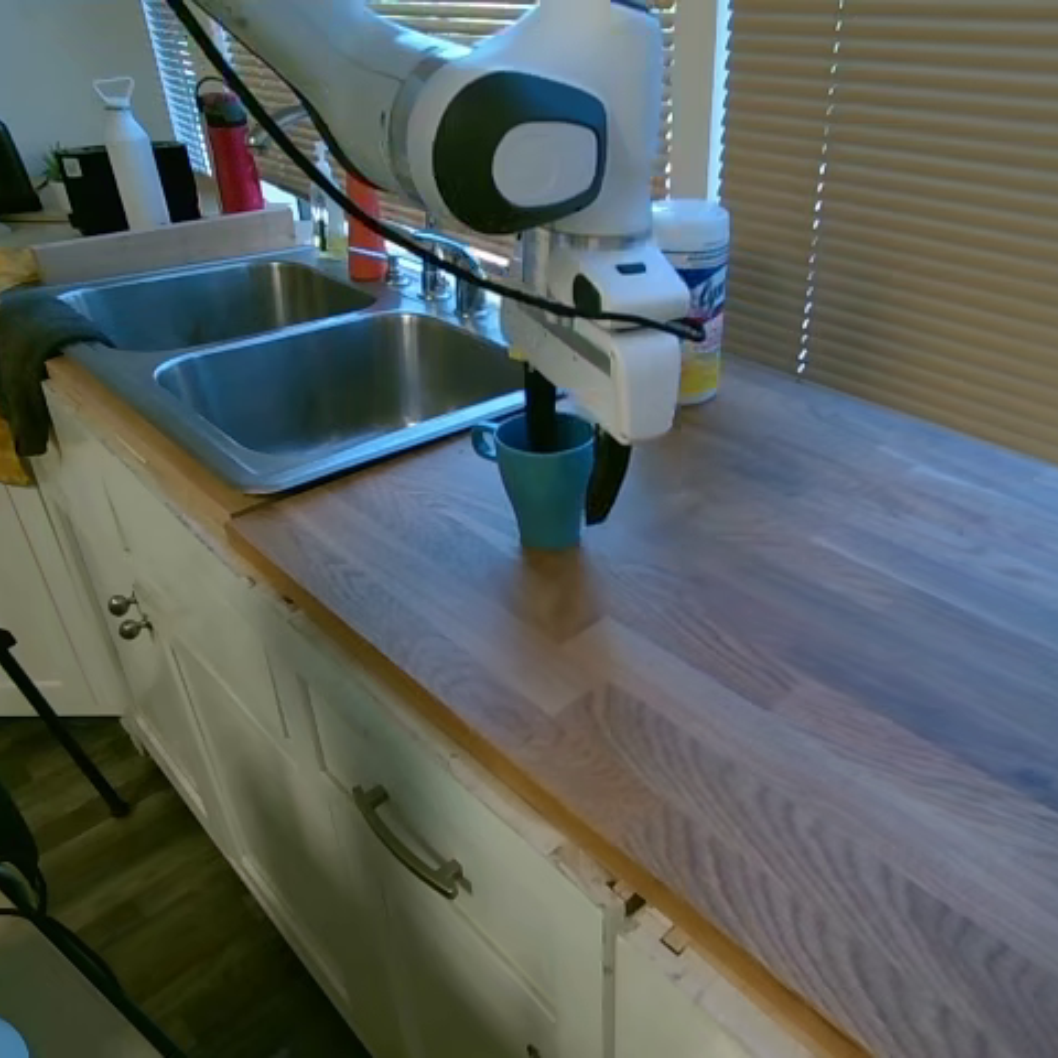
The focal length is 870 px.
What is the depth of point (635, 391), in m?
0.546
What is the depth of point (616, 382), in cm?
56.0
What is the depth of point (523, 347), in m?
0.669
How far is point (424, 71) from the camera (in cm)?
45.6
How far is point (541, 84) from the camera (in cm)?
45.4
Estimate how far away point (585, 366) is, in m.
0.592
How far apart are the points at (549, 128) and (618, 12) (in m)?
0.081
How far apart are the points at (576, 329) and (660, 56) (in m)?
0.173
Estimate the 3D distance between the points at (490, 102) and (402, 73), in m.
0.065
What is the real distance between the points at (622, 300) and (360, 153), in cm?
17.6
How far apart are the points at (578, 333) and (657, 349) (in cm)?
7.4
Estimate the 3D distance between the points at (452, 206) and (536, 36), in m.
0.100
